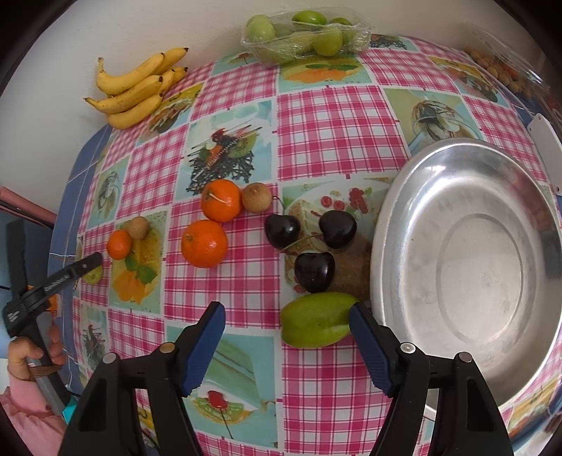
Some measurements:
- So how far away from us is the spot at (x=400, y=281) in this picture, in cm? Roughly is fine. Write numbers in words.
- fourteen centimetres
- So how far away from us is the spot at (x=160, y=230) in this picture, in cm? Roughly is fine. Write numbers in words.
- twenty-one centimetres
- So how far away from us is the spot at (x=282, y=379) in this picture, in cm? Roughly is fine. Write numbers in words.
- fifteen centimetres
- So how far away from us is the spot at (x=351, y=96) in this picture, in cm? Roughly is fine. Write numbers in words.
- nineteen centimetres
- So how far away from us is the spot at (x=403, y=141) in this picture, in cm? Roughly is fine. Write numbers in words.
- seventeen centimetres
